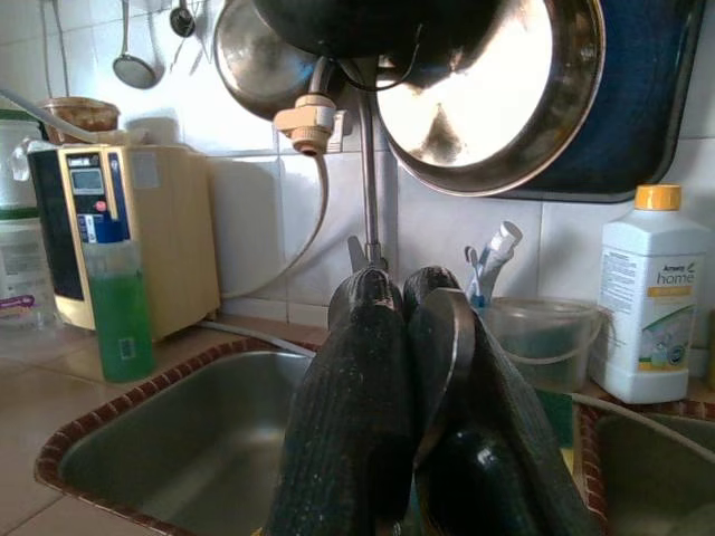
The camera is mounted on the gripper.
Work out how far the ladle at [136, 61] is from the camera's viewpoint.
74.2 cm

Work out how far the white bottle at [651, 302] is from the camera's viewpoint.
44.0 cm

Work out how far the tap at [368, 179] is from the camera's viewpoint.
60.7 cm

